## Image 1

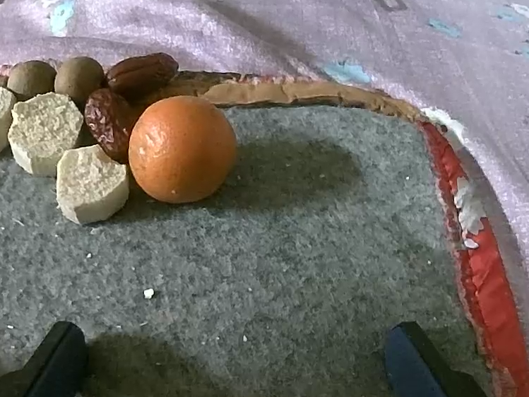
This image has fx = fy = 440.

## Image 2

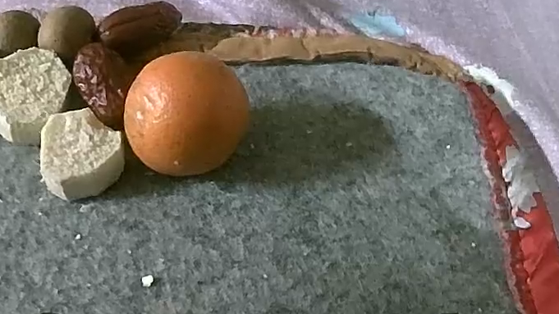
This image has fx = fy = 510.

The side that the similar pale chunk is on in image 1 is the left.
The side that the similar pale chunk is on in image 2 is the left.
